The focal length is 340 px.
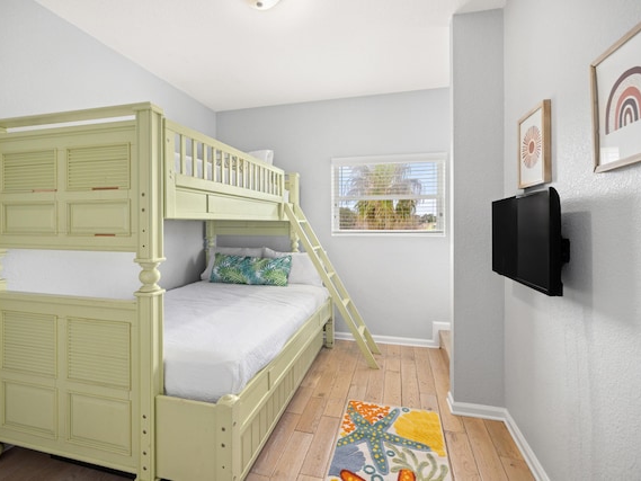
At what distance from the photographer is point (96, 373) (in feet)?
5.05

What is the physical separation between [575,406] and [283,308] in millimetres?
1665

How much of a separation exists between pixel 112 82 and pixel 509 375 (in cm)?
344

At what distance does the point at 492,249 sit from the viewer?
6.72 feet

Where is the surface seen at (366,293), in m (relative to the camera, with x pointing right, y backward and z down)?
(0.48, -3.56, 0.56)

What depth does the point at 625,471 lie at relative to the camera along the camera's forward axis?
3.46 ft

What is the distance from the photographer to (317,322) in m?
2.92

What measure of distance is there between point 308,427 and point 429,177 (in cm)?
257

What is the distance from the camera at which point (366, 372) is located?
2841 mm

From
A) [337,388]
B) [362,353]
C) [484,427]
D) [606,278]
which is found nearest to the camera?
[606,278]

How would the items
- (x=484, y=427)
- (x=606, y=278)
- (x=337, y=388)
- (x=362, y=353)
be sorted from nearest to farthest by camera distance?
(x=606, y=278)
(x=484, y=427)
(x=337, y=388)
(x=362, y=353)

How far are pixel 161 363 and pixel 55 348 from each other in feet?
1.88

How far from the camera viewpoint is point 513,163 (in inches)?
79.9

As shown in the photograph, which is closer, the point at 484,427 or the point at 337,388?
the point at 484,427

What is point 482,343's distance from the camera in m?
2.21

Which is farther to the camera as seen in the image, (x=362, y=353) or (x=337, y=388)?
(x=362, y=353)

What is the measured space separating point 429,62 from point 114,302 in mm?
2914

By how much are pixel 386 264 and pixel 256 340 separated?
2.06 m

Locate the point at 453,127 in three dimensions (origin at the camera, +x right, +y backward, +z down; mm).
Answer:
(880, -2258, -748)

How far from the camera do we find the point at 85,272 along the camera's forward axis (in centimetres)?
230

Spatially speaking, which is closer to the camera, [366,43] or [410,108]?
[366,43]

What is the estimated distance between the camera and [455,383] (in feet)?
7.40

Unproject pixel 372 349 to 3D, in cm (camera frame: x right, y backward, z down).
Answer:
(50, -328, 106)
